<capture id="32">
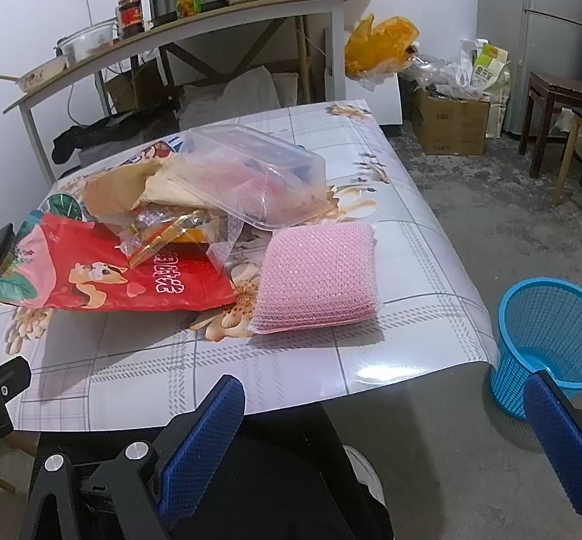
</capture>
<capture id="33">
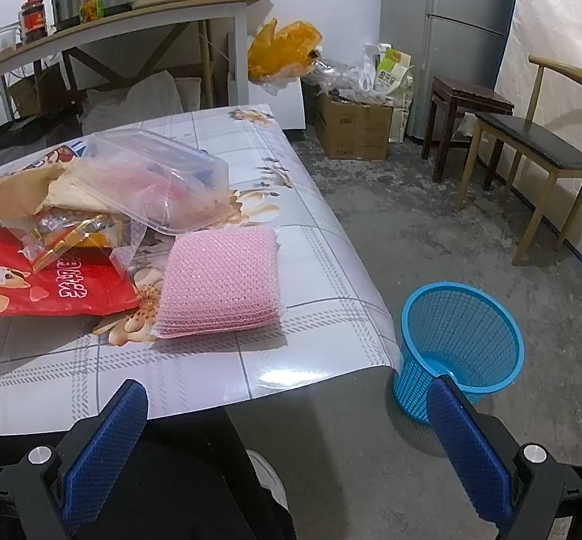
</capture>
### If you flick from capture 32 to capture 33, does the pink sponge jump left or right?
left

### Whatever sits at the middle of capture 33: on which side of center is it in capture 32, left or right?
right

